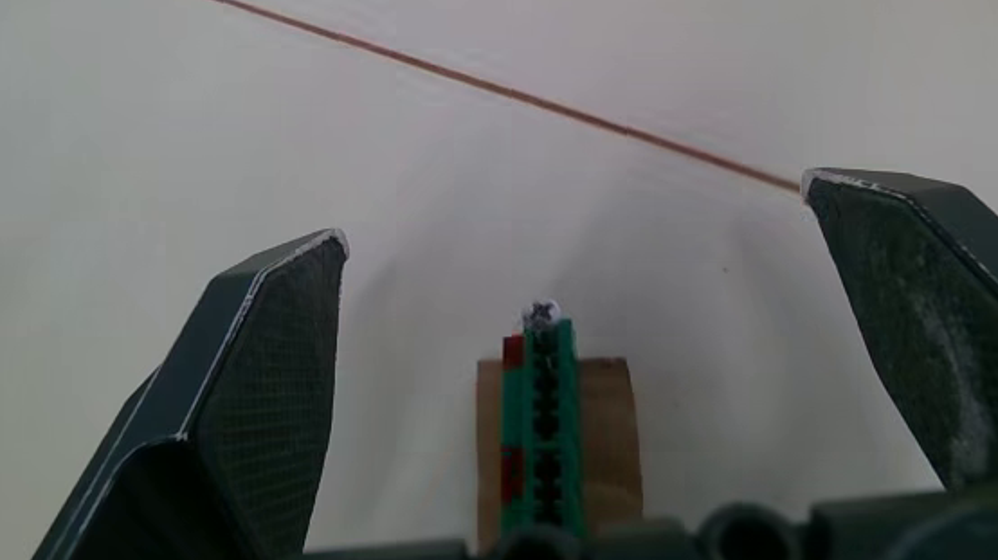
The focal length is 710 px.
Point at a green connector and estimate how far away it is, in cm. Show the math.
Location: (550, 443)
Edges: (501, 417), (578, 418)
Apparent size = √((578 − 501)² + (418 − 417)²) = 77 px
True size ≈ 1.1 cm
Distance = focal length × true size ÷ apparent size = 710 × 1.1 ÷ 77 = 10.1 cm
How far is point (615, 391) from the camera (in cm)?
10.8
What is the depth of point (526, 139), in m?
0.161
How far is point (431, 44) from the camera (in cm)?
18.7
